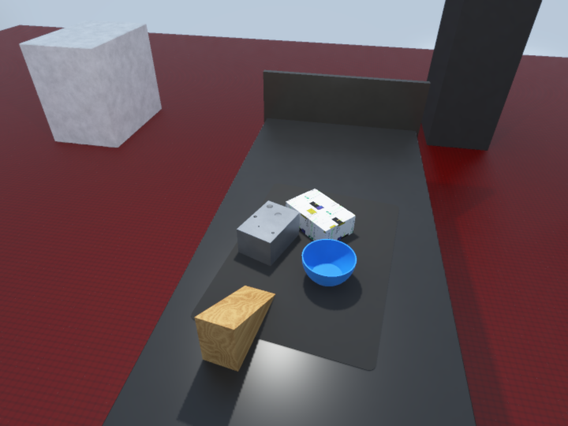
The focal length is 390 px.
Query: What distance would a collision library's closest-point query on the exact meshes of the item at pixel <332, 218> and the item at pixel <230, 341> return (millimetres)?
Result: Approximately 170 mm
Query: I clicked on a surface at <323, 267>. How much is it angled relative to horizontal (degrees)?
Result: Approximately 1°
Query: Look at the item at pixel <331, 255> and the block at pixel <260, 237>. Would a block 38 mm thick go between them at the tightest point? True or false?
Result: True
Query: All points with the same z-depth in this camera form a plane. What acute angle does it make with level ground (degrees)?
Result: Approximately 53°
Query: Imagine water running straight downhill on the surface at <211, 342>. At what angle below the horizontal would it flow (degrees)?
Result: Approximately 90°
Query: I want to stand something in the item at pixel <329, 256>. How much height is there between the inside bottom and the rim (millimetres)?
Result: Approximately 49 mm
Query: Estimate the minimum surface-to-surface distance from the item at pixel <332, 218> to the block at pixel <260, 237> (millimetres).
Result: Approximately 12 mm
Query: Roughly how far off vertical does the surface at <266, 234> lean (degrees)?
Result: Approximately 90°
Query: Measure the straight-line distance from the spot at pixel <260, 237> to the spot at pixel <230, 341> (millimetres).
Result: Approximately 259 mm
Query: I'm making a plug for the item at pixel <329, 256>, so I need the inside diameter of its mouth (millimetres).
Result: Approximately 103 mm
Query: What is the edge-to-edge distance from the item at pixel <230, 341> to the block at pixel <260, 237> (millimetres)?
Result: Approximately 69 mm
